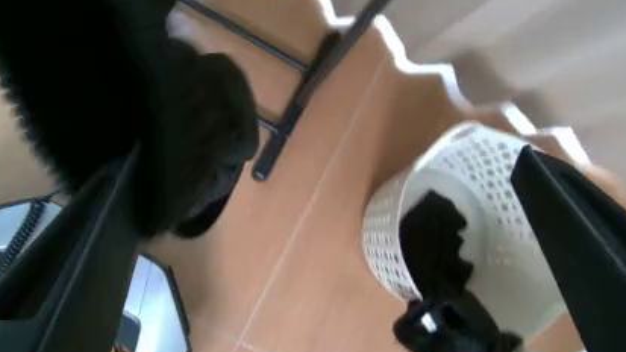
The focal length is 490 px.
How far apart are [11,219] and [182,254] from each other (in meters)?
0.390

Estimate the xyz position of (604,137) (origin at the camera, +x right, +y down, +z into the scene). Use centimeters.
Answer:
(70.9, -9.4, 121.3)

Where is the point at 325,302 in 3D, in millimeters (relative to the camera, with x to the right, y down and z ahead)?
(32, 311, 1205)

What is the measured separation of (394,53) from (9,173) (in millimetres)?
962

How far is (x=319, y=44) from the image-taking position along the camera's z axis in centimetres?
124.5

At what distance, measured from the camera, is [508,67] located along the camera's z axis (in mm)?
1096

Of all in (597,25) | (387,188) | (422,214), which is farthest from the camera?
(422,214)

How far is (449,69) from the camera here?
127.2 cm

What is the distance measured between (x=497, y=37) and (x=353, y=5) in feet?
1.064

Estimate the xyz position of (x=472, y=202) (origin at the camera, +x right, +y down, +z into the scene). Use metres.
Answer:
(0.404, 0.067, 1.254)

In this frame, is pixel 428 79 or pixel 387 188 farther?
pixel 428 79

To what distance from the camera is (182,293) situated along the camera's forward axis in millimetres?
1137

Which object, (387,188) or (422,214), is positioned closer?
(387,188)

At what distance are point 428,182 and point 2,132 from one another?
3.320ft

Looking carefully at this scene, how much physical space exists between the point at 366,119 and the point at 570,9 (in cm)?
51.7

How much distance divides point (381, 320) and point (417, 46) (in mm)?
676

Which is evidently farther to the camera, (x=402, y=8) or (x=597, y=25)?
(x=402, y=8)

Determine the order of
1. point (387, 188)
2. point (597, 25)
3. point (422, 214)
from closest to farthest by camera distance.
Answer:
point (597, 25)
point (387, 188)
point (422, 214)

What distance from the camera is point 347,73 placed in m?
1.258

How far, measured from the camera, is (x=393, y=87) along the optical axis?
128.1 cm

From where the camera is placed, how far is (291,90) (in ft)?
4.010

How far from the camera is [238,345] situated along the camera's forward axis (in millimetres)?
1155

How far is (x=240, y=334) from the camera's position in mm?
1157
